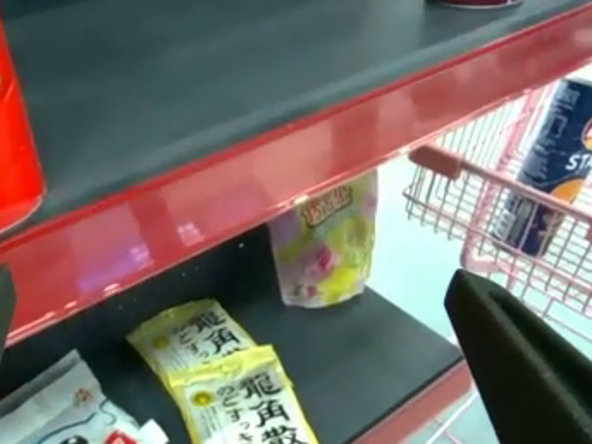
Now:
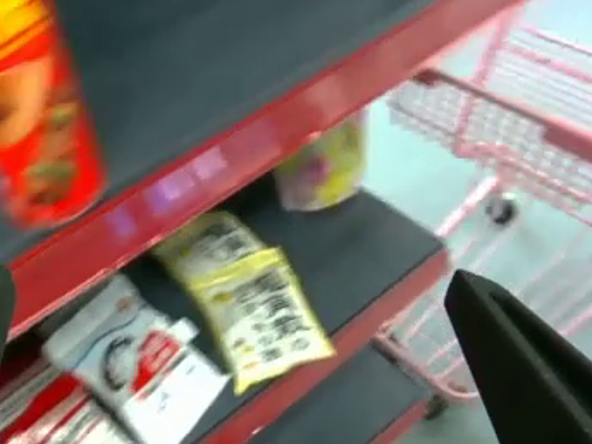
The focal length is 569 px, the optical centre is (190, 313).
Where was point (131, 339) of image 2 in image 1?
[87, 441]
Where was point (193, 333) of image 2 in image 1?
[162, 440]
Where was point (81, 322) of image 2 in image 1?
[27, 415]
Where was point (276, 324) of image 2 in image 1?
[267, 436]
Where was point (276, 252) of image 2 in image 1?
[269, 350]
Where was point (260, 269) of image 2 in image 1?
[251, 368]
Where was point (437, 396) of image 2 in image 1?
out of view
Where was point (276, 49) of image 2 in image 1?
[296, 70]
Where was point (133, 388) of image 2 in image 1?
out of view
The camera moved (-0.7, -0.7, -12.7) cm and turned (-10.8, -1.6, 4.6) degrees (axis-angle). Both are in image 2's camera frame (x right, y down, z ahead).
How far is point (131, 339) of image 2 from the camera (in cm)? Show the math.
In image 1: (87, 441)
Lens distortion: small
Corrected for the turn = (87, 441) rotated by (10.8, 1.6, -4.6) degrees = (112, 338)
Parallax in x = 112 - 131 = -19 px
Pixels from centre = 112 - 190 = -78 px
Depth = (focal length × move right - pixels from centre × move ahead) / parallax = (569 × (-0.7) - (-78) × (-12.7)) / (-19) = (-398.3 - 990.6) / (-19) = -1388.9 / (-19) = 73.1 cm
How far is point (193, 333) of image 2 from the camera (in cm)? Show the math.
In image 1: (162, 440)
Lens distortion: small
Corrected for the turn = (162, 440) rotated by (10.8, 1.6, -4.6) degrees = (184, 332)
Parallax in x = 184 - 193 = -9 px, too small to triangulate
Depth by eye ≈ 76.5 cm
